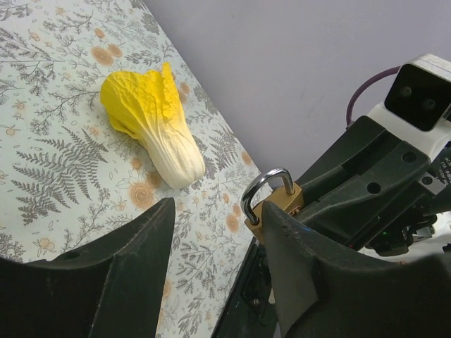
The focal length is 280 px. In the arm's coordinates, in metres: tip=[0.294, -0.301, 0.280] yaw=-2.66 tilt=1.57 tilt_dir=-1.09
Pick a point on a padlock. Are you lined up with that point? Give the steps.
Padlock: at (287, 196)
Spot straight below the gripper: (38, 294)
Error right in the picture ≈ 0.029 m
Error up in the picture ≈ 0.008 m
Picture right, in the arm's axes = (cos(yaw), sin(yaw)) = (cos(-2.66), sin(-2.66)) = (-0.886, -0.463)
Picture up, in the arm's axes = (-sin(yaw), cos(yaw)) = (0.463, -0.886)
Move = error right * picture right + error up * picture up = 0.029 * (-0.886, -0.463) + 0.008 * (0.463, -0.886) = (-0.022, -0.021) m
Goal = tip + move = (0.294, -0.301) + (-0.022, -0.021) = (0.272, -0.322) m
Length of the move = sqrt((-0.022)^2 + (-0.021)^2) = 0.030 m
Lined up (within 0.02 m)? 0.030 >= 0.02, so no
